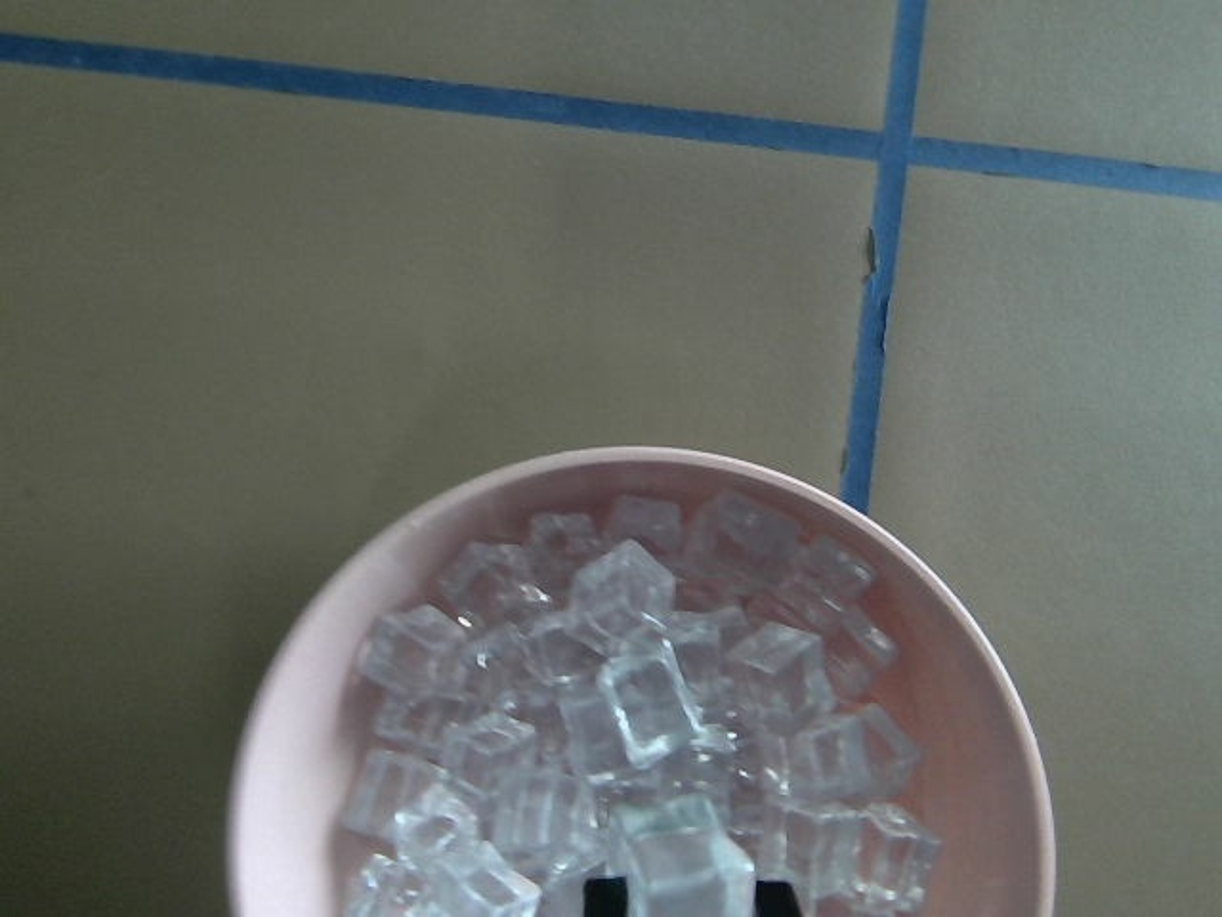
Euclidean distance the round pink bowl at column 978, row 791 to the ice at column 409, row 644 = 16 cm
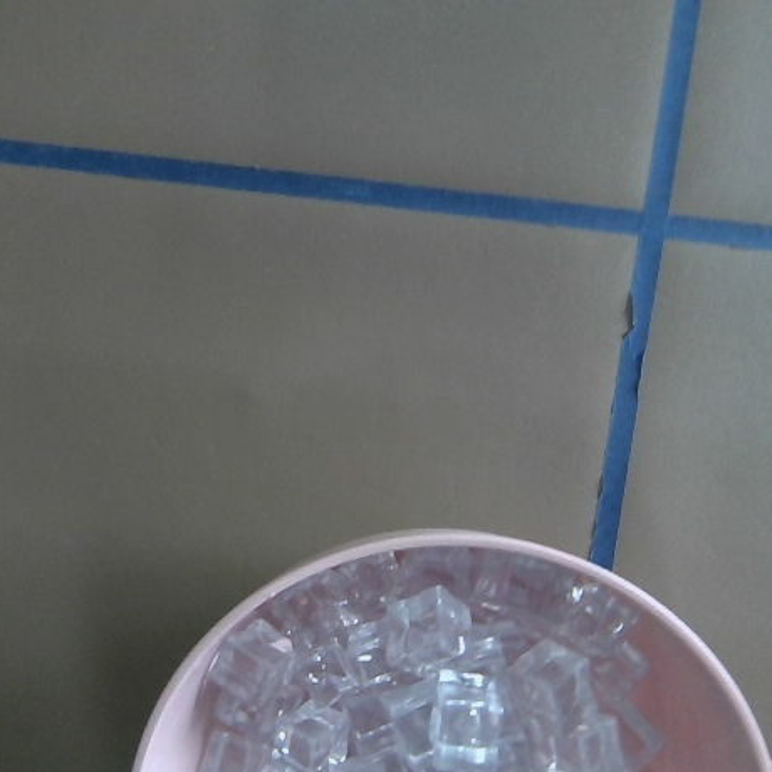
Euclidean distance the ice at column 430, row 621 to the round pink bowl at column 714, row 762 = 10 cm
